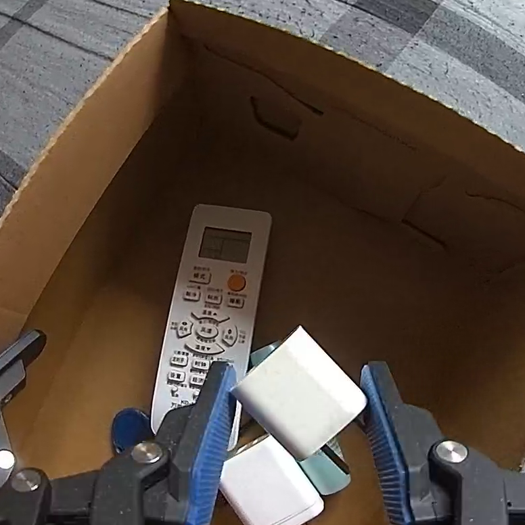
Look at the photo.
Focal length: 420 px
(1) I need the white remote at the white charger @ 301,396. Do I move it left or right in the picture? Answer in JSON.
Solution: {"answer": "right"}
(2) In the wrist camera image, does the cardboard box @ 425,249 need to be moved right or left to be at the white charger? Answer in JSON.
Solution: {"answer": "left"}
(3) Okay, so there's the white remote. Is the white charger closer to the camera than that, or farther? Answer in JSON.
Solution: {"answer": "closer"}
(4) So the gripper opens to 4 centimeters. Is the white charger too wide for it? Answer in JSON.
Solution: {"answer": false}
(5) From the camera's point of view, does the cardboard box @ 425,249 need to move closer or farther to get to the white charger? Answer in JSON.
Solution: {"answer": "closer"}
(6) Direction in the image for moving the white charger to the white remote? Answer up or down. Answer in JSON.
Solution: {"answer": "up"}
